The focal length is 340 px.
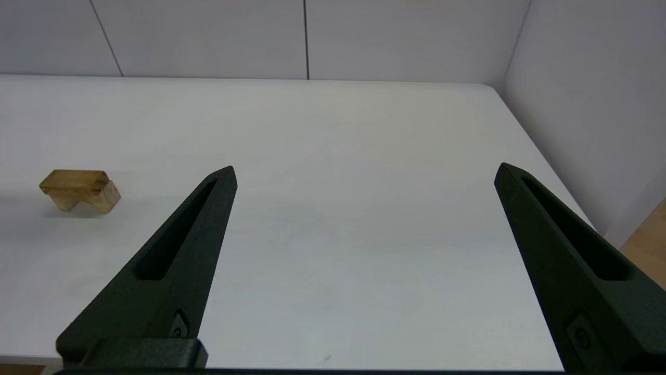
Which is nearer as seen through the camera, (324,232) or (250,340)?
(250,340)

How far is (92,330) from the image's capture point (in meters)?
0.063

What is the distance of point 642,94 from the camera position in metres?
0.359

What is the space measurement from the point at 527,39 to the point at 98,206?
0.696m

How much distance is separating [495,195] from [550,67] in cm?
25.3

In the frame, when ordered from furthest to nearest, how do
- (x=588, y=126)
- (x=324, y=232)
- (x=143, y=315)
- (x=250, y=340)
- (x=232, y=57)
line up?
(x=232, y=57)
(x=588, y=126)
(x=324, y=232)
(x=250, y=340)
(x=143, y=315)

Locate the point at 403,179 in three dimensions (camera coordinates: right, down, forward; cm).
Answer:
(9.2, -1.1, 44.5)

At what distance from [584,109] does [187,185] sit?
534 millimetres

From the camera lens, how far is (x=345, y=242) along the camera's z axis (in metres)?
0.364

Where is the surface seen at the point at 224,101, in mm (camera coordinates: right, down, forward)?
(-202, -159, 620)

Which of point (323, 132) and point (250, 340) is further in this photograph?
point (323, 132)

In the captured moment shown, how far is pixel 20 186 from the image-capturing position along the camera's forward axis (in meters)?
0.447

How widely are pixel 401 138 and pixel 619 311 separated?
1.533 ft

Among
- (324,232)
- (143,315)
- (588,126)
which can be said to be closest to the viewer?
(143,315)

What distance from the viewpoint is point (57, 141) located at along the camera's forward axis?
52.9cm

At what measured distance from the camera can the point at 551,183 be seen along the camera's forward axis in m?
0.435

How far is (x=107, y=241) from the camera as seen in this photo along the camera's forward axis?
37.0 centimetres

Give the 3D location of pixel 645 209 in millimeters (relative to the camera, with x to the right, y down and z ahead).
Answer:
(342, 23, 367)

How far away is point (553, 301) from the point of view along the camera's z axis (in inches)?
3.40

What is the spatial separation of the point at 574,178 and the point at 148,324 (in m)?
0.533

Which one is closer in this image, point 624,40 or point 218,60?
point 624,40

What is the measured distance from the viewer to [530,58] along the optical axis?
567 millimetres

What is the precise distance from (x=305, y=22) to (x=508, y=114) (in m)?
0.391
